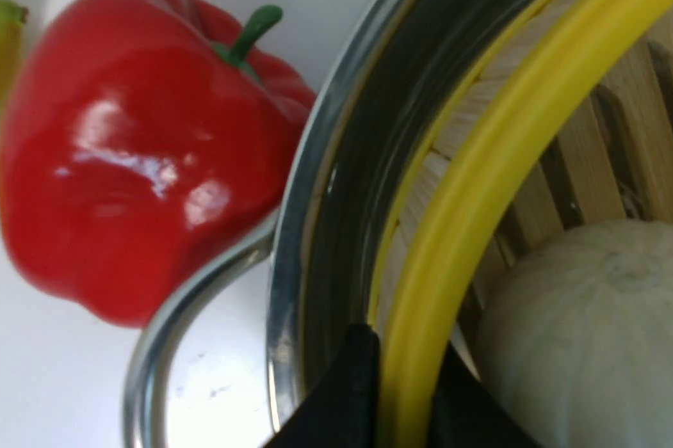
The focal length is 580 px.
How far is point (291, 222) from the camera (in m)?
0.13
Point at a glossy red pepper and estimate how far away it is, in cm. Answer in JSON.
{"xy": [130, 160], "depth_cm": 12.7}
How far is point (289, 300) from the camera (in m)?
0.13
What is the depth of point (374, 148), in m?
0.14
